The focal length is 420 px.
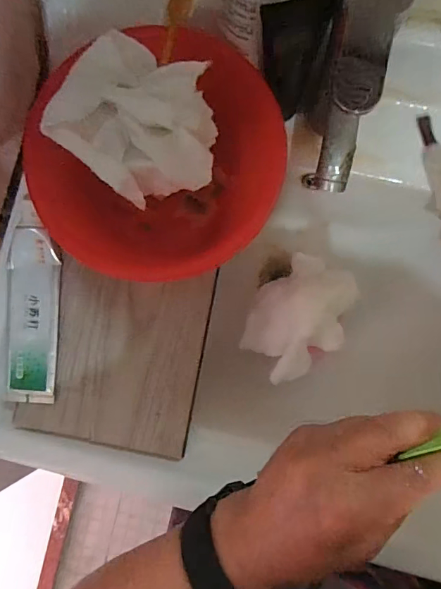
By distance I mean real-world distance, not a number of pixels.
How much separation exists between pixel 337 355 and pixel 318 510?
0.31 metres

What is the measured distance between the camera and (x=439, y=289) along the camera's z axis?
17.94 inches

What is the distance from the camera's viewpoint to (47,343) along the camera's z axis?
1.339 feet

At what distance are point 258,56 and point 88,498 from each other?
3.694 feet

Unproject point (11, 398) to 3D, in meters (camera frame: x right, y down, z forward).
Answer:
(-0.201, 0.100, 0.404)

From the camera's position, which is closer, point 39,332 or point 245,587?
point 245,587

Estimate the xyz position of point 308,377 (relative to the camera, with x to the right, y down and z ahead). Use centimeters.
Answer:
(10.5, 9.8, 49.7)

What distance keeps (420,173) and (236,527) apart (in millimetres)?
386

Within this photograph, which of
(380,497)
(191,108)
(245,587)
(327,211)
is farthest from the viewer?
(327,211)

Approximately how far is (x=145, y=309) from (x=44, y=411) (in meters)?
0.14

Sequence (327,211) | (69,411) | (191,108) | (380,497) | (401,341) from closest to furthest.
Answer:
1. (380,497)
2. (191,108)
3. (69,411)
4. (401,341)
5. (327,211)

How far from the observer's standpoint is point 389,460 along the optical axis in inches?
8.18

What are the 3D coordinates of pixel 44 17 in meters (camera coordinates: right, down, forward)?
(-0.173, -0.271, 0.411)

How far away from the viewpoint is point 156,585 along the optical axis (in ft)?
0.83

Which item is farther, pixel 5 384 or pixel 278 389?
pixel 278 389

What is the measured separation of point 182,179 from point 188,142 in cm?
2.8

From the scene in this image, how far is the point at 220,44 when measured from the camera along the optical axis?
36.8 centimetres

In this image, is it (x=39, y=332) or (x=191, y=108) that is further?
(x=39, y=332)

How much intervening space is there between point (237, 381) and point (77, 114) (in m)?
0.32

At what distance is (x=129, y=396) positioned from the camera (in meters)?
0.41

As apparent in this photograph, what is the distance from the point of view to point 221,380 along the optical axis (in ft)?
1.59

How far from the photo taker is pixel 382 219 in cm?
48.6

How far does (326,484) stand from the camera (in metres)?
0.20
